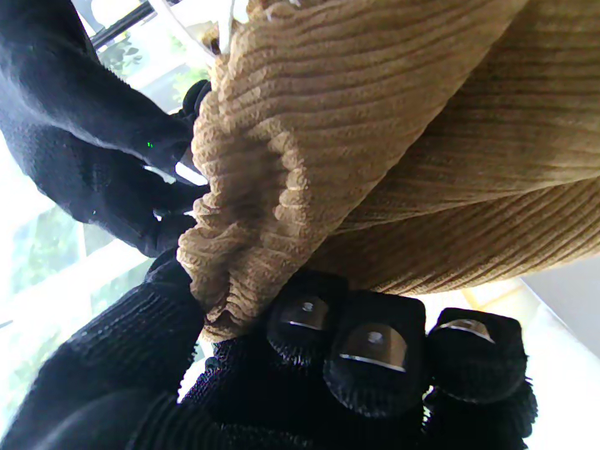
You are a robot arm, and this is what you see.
1. Pixel (43, 102) to pixel (159, 50), how far in mm? A rough figure will do. Return JSON.
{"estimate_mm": 977}
2. Tell me the distance from the viewpoint to pixel (187, 84). Report lengths in mm. A rough figure will do. Return JSON.
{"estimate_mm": 852}
3. I'd like the distance from the camera to pixel (11, 85). Report lengths in mm. A rough figure will do. Return JSON.
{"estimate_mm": 124}
4. Which one is more distant from the lens: pixel (374, 115) or pixel (69, 113)? Return JSON.
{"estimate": "pixel (69, 113)"}
5. closest to cam between pixel (43, 102) and pixel (509, 384)? Return JSON.
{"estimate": "pixel (509, 384)"}
6. Between pixel (69, 113) and pixel (509, 384), how far is it in mm? A rough figure will do. Return JSON.
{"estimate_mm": 161}
